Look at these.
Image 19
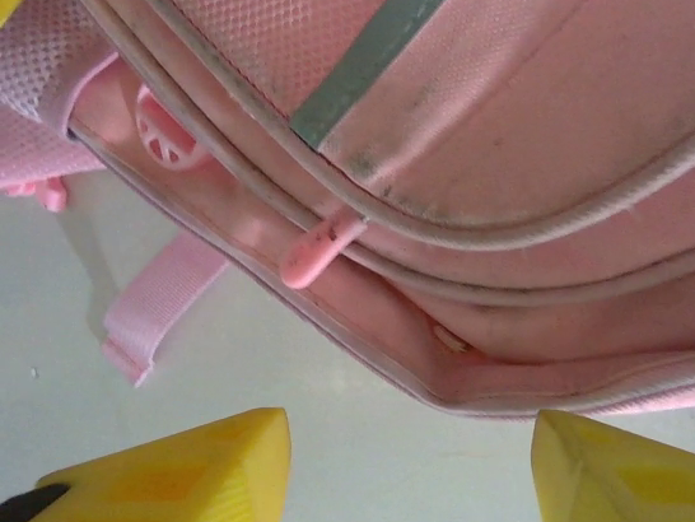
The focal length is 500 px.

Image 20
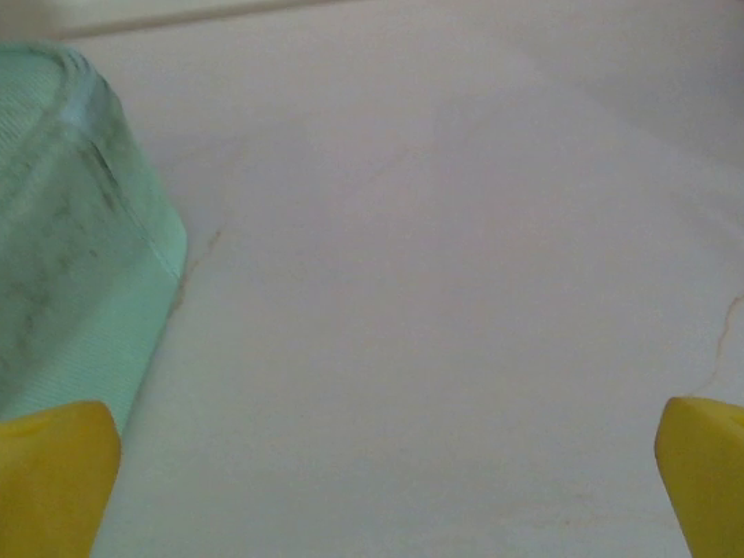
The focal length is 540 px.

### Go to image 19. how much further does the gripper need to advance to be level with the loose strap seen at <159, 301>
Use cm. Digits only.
11.9

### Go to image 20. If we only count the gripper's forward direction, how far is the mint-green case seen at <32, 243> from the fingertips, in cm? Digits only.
6.0

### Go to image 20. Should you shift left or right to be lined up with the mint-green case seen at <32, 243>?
left

